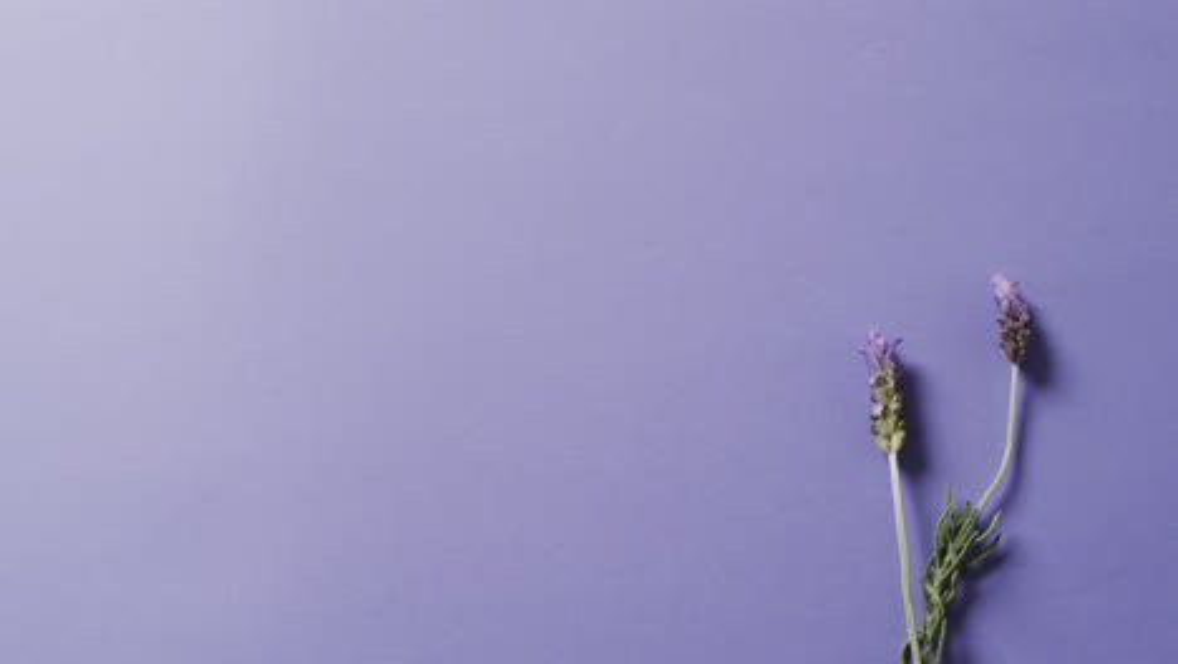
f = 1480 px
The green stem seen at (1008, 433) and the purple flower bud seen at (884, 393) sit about 4.5 cm from each other.
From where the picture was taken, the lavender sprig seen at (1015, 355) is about 45.4 cm away.
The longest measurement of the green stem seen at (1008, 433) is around 4.6 cm.
